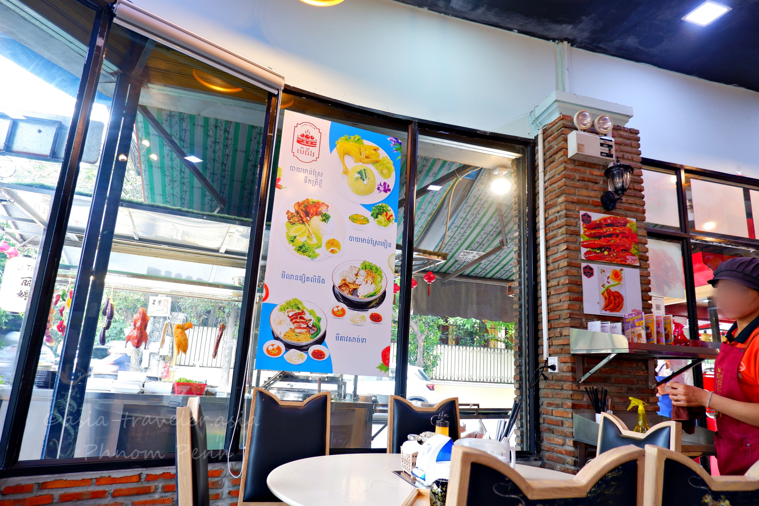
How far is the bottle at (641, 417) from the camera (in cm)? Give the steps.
Opposite edges: (635, 397), (639, 432)
Physical span ≈ 17.9 cm
Span in the image = √((639 - 635)² + (432 - 397)²) = 35 px
Focal length ≈ 480 px
Distance = focal length × physical span / span in the image = 480 × 17.9 / 35 = 245.5 cm
